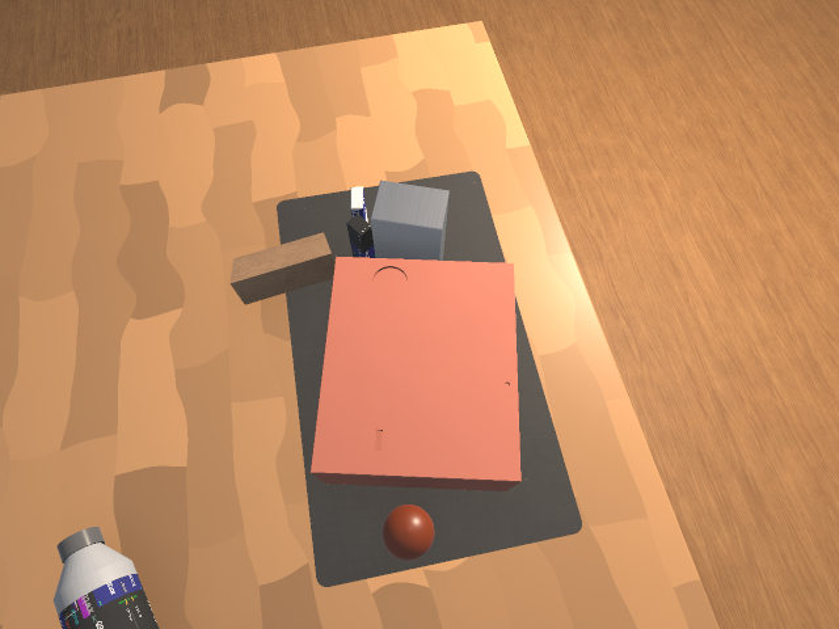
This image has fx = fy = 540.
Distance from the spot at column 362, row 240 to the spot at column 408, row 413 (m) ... 0.171
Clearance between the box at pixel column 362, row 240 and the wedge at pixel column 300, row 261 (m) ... 0.021
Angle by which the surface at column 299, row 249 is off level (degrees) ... 40
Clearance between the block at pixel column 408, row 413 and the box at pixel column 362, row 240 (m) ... 0.024
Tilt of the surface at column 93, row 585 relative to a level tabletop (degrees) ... 23
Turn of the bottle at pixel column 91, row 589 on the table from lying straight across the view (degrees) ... 57
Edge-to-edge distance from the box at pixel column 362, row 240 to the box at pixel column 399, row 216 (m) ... 0.006
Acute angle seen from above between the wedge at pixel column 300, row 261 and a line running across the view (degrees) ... 19
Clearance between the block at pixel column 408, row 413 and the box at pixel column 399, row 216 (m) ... 0.004
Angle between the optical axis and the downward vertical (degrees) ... 24
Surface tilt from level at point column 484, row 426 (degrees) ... 0
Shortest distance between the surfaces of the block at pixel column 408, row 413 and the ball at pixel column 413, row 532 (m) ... 0.016
